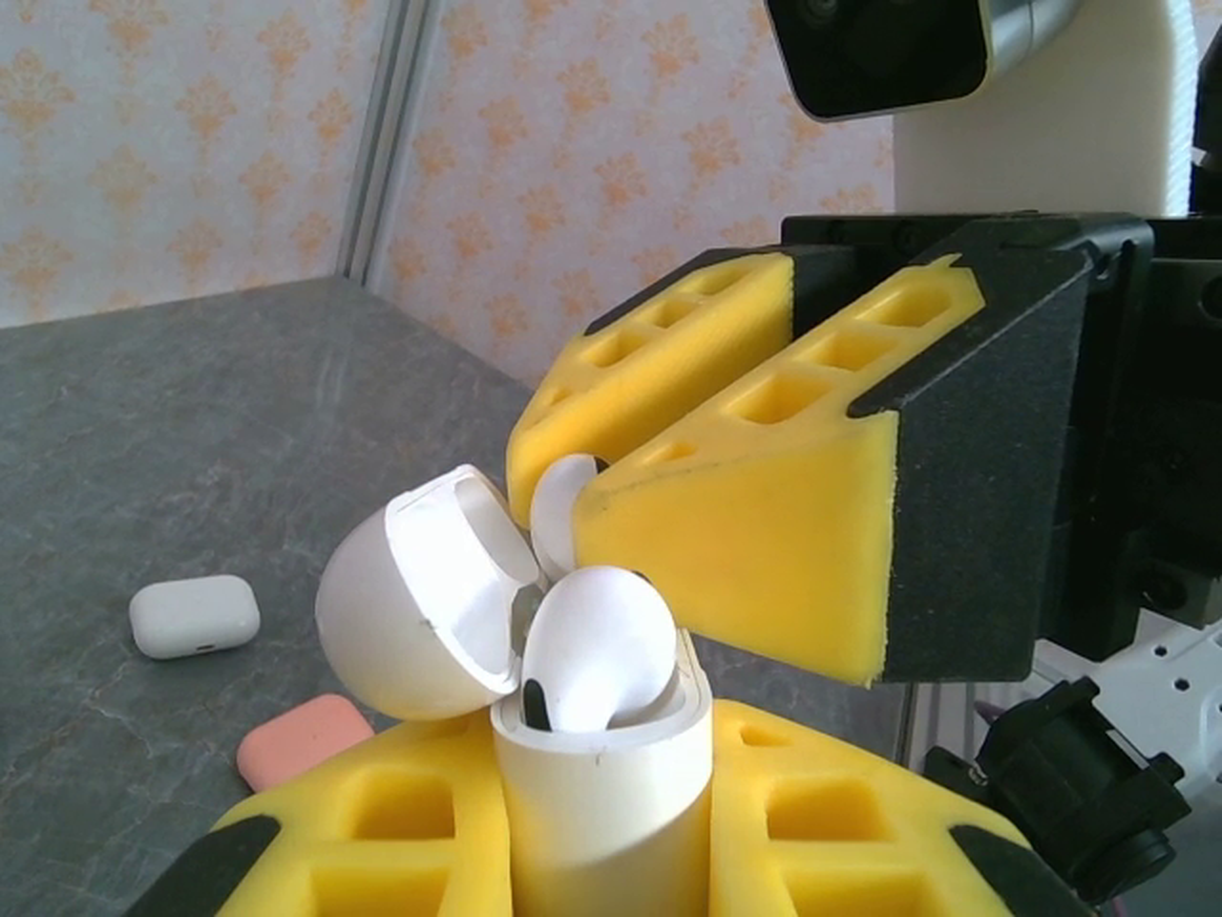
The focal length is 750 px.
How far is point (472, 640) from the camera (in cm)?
6.9
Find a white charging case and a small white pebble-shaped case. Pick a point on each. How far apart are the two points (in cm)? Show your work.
White charging case: at (417, 591), depth ~ 6.4 cm
Small white pebble-shaped case: at (210, 612), depth ~ 39.2 cm
Difference in the image plane ~ 20.2 cm
Depth difference = 39.2 - 6.4 = 32.8 cm
Straight-line distance = sqrt(difference in the image plane**2 + depth difference**2) = sqrt(20.2**2 + 32.8**2) = 38.5 cm
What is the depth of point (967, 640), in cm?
9.7
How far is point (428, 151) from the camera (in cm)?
80.9
